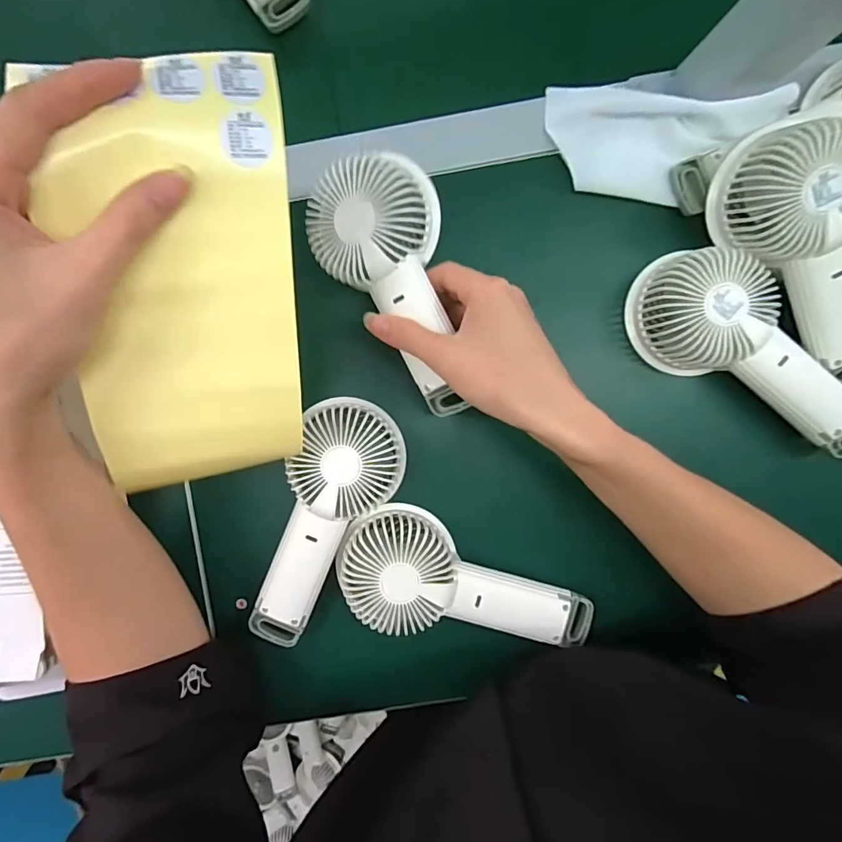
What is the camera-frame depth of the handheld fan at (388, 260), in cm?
31.8
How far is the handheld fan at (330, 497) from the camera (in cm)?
34.5
